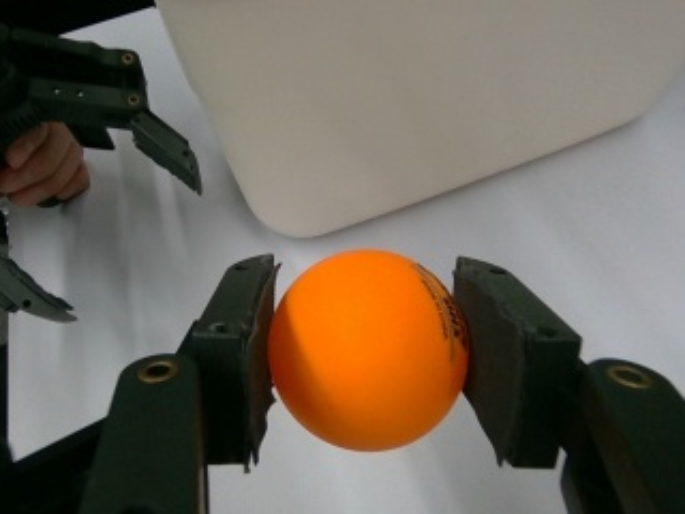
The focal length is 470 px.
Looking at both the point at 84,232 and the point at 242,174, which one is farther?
the point at 84,232

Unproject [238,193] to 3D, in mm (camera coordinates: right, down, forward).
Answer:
(-63, -38, 280)

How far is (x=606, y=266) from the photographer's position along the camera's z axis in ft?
0.780

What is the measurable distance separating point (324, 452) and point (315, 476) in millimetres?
10

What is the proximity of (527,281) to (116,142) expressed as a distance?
0.900 ft

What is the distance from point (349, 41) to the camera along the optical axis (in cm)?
15.2

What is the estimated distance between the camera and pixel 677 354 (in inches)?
8.42

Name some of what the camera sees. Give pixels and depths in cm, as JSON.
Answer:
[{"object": "bin wall", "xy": [444, 97], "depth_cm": 19.3}]

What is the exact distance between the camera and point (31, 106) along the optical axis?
198mm

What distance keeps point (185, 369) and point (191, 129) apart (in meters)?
0.282

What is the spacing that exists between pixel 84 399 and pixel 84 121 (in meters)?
0.135

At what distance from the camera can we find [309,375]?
0.227ft

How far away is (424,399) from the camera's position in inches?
2.76

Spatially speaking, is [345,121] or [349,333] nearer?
[349,333]

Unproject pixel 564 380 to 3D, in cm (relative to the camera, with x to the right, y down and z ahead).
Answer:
(3.0, 1.7, 6.5)

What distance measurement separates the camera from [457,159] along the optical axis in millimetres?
235

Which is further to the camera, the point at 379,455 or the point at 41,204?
the point at 41,204

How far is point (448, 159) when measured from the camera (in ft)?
0.761
